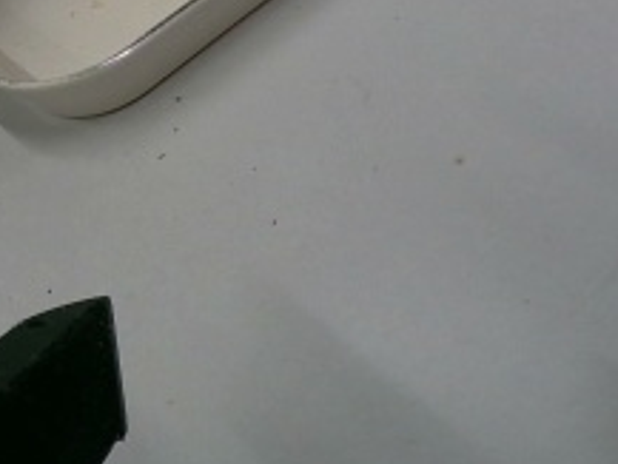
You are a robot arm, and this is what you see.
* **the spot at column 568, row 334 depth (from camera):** 5 inches
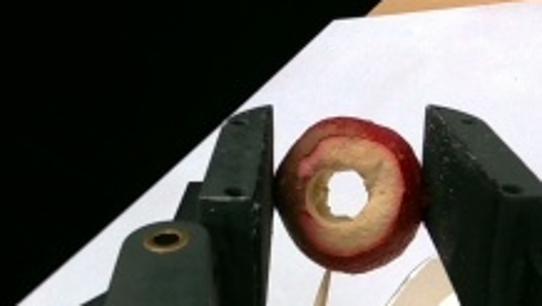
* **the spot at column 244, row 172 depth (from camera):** 3 inches
